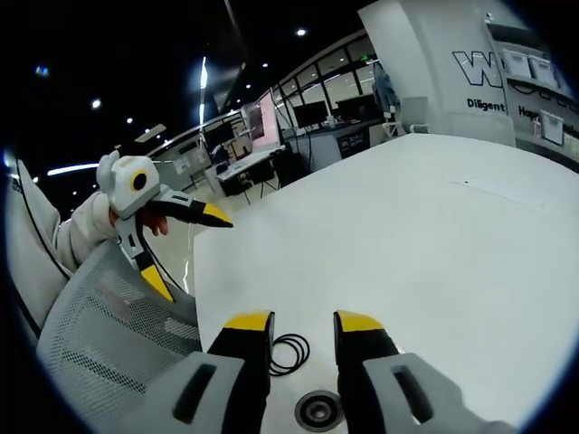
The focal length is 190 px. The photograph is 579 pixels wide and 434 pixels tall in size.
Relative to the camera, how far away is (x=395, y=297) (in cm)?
18.2

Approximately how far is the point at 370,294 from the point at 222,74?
33.71 inches

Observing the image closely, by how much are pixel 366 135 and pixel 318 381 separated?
2.450 metres

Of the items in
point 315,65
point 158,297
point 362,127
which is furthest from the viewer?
point 315,65

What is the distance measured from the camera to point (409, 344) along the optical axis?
0.431 ft

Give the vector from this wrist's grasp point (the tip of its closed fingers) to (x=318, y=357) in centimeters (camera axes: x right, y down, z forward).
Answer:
(1.6, 7.2, 2.9)

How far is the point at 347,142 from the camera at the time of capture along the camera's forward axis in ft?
6.724

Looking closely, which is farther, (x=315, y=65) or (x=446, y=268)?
(x=315, y=65)

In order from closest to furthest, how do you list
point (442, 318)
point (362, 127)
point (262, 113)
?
1. point (442, 318)
2. point (262, 113)
3. point (362, 127)

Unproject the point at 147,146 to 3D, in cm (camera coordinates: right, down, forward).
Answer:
(-450.8, -226.6, 402.7)

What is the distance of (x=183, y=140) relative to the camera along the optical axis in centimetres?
460.8

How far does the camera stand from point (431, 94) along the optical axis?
1412mm

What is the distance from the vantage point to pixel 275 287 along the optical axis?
0.259 meters

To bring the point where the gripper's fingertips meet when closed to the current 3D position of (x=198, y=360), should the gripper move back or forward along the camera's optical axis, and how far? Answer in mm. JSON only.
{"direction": "back", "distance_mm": 74}

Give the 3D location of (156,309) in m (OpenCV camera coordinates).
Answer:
(-0.218, 0.135, 0.212)

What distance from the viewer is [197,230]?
2.808 meters

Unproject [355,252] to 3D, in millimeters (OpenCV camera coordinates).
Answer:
(82, 45, 269)

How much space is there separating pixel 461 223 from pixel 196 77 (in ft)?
14.052

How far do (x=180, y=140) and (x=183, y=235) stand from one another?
11.783 ft

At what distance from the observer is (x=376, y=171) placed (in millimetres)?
511

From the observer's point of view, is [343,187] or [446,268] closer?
[446,268]

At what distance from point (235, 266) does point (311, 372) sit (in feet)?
0.787

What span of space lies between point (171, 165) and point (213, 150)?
217.5 centimetres

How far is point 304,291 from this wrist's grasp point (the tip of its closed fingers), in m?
0.116

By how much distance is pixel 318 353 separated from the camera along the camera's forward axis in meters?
0.158

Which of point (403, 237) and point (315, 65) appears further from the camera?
point (315, 65)

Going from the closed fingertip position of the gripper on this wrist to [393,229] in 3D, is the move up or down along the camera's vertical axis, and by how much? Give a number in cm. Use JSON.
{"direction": "up", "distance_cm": 5.0}
